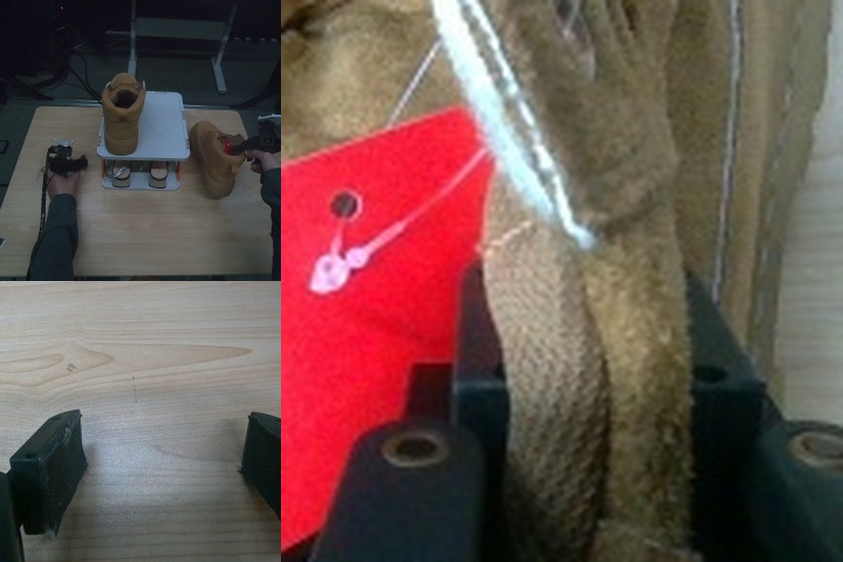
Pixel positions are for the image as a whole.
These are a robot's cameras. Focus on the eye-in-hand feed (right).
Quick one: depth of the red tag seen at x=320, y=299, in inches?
4.0 inches.

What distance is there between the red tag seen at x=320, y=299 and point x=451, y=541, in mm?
roughly 49 millimetres

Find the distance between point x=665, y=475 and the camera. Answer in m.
It's about 0.077 metres away.

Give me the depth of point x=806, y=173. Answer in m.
Depth: 0.235 metres.

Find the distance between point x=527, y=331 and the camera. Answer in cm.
I'd estimate 8.0 centimetres.

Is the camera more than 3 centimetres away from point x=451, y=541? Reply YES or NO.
YES

